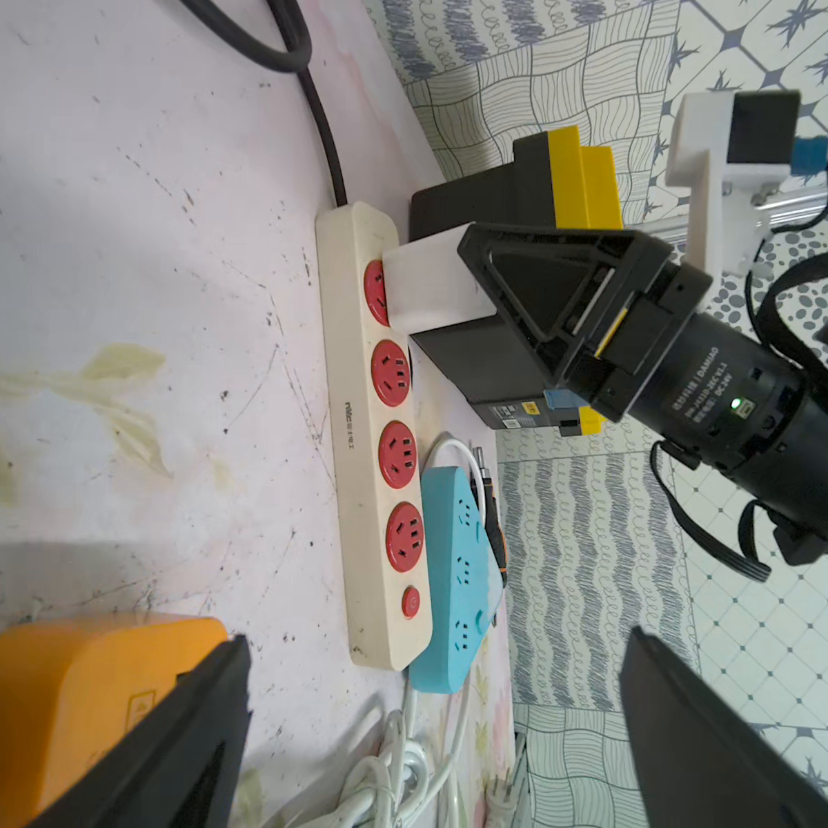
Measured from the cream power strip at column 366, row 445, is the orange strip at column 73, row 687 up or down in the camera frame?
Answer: down
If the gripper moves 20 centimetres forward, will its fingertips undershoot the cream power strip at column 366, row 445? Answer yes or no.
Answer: No
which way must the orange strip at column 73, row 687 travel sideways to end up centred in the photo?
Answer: right
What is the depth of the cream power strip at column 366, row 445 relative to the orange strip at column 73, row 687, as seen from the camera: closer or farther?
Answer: farther
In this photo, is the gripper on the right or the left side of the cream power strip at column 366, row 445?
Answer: right
